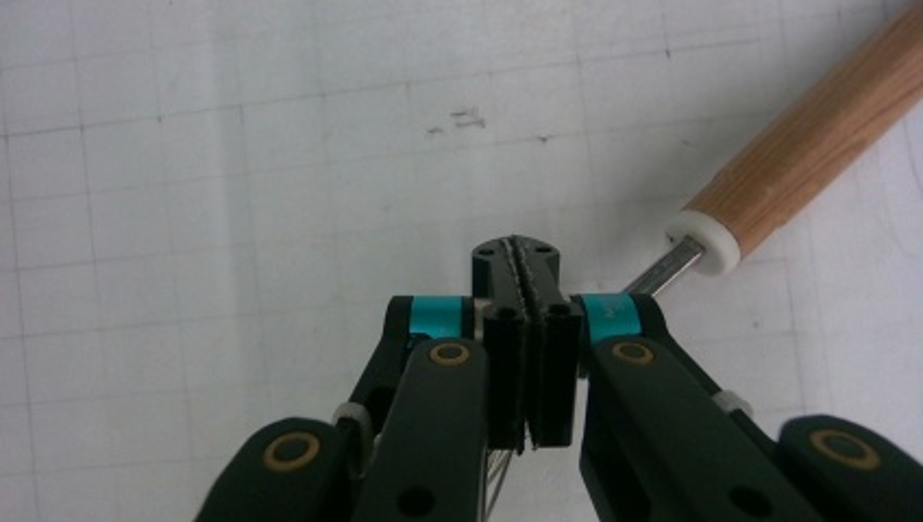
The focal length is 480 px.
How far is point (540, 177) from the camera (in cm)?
12.4
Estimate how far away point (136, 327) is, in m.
0.130
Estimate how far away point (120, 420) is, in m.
0.130
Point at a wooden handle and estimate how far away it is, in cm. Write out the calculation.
Location: (843, 114)
Endpoints: (800, 101), (854, 160)
Size in pixels = √((854 − 800)² + (160 − 101)²) = 80 px
Real size ≈ 1.8 cm
Distance = focal length × real size ÷ size in pixels = 480 × 1.8 ÷ 80 = 10.8 cm
